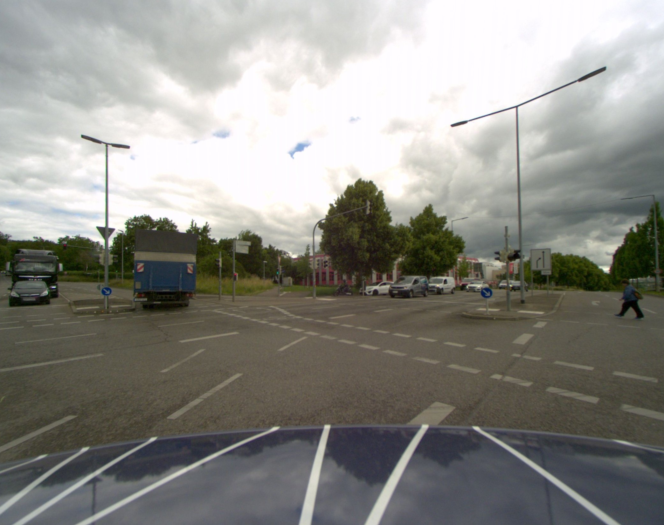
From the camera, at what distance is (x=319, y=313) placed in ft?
44.0

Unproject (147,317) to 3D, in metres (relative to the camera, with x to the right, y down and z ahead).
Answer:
(-7.99, 2.39, 12.30)

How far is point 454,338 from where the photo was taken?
7.85 meters

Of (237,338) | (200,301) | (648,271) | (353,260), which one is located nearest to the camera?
(237,338)

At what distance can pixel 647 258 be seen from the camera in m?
34.7

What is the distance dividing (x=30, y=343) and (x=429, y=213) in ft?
142

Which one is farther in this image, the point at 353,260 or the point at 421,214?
the point at 421,214

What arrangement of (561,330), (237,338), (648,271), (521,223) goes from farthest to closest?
(648,271)
(521,223)
(561,330)
(237,338)

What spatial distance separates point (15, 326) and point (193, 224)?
35.6 metres

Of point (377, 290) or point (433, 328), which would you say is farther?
point (377, 290)

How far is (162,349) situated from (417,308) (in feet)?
41.0

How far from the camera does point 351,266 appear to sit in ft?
108

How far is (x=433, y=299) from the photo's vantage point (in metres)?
22.9

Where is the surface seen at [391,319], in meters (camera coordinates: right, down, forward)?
(2.39, 2.30, 11.53)

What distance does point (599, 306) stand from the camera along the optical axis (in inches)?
686

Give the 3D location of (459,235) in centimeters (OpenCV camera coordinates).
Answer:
(1846, -380, 4247)

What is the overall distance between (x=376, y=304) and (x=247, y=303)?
8.27 meters

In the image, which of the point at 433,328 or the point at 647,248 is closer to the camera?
the point at 433,328

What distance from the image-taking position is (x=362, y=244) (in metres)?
29.6

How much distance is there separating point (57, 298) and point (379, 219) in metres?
28.8

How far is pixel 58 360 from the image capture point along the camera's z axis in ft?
19.4

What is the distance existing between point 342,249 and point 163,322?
22.0 metres

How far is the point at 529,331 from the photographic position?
9.03 m
